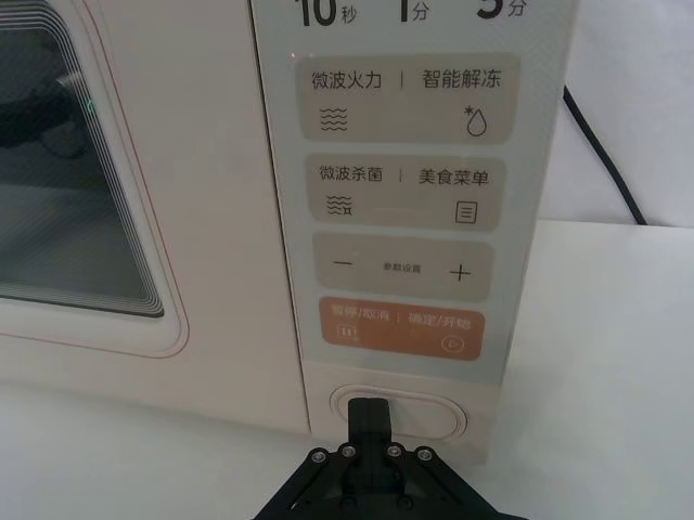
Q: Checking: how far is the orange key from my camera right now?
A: 156 mm.
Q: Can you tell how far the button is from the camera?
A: 177 mm.
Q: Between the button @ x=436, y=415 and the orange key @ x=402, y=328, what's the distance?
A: 47 mm.
